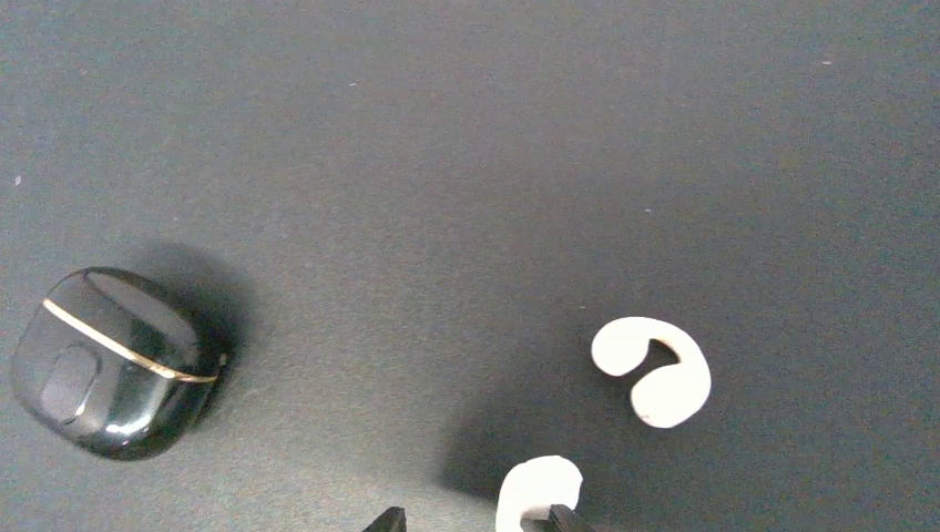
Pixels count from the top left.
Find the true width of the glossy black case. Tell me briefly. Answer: Something like 5.1 centimetres.
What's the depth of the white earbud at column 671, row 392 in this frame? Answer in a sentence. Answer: The camera is 11.3 centimetres from the white earbud at column 671, row 392.
